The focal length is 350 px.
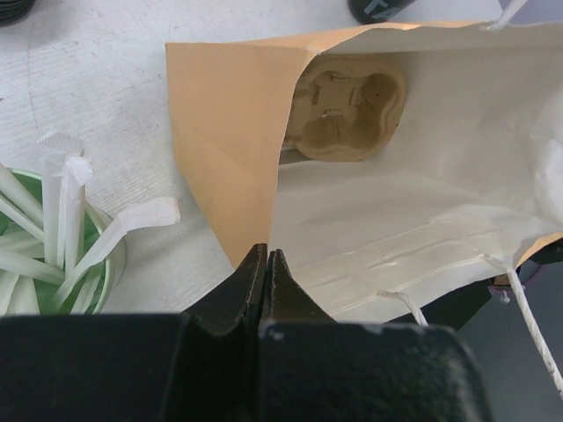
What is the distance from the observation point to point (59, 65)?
1.075ft

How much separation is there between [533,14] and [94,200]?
2.416ft

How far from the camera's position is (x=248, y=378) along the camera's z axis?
0.191ft

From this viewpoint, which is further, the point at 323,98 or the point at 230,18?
the point at 230,18

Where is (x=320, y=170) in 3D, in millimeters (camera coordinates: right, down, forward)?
(43, -46, 366)

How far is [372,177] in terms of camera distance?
35.5cm

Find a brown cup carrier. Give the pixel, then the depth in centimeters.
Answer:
[352,110], 34.3 centimeters

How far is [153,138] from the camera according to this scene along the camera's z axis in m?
0.355

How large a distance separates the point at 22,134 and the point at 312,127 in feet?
0.887

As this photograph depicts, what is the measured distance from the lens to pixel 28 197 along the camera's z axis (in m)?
0.195

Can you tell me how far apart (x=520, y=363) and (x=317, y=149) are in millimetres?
479

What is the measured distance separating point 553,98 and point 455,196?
0.324 feet

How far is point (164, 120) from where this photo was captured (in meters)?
0.360

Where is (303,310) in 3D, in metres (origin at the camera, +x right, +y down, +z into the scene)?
(0.005, 0.022, 0.080)

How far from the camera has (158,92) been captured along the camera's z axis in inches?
14.16

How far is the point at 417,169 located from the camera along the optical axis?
12.95 inches

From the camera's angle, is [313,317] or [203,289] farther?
[203,289]

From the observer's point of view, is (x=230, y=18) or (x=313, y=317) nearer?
(x=313, y=317)

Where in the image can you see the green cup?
[119,264]
